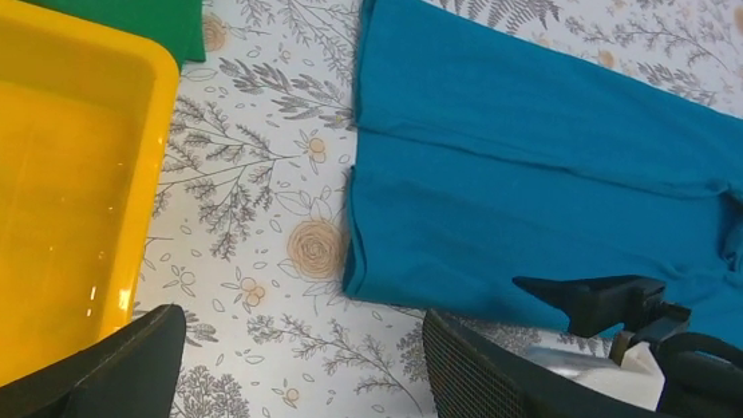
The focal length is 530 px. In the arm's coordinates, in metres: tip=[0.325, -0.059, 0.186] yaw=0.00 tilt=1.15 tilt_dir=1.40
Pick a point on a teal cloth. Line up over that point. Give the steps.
Teal cloth: pixel (512, 158)
Going straight down, the gripper lands at: (196, 352)
Gap right in the picture: about 0.232 m
Gap up in the picture: about 0.154 m
Picture right, in the arm's axes = (cos(yaw), sin(yaw)) = (cos(0.00), sin(0.00)) = (1.000, 0.000)
Picture up, in the arm's axes = (-sin(yaw), cos(yaw)) = (0.000, 1.000)
Move = gap right * picture right + gap up * picture up = 0.232 * (1.000, 0.000) + 0.154 * (0.000, 1.000) = (0.232, 0.154) m
New position = tip + move = (0.325, -0.059) + (0.232, 0.154) = (0.557, 0.095) m
Distance to move = sqrt(0.232^2 + 0.154^2) = 0.278 m
Lined up already (within 0.02 m)? 0.278 >= 0.02, so no
